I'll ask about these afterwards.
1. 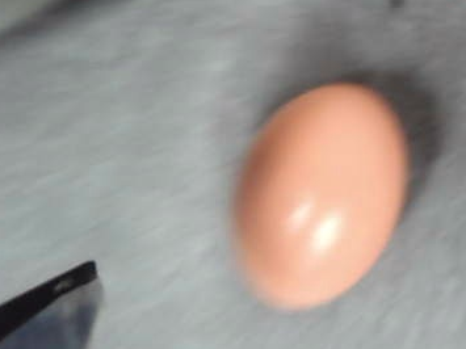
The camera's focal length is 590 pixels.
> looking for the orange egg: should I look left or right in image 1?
Right.
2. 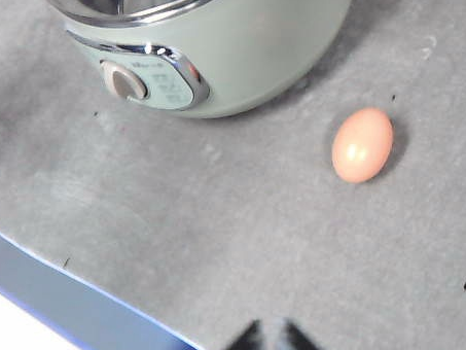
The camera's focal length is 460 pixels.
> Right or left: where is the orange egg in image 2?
Right.
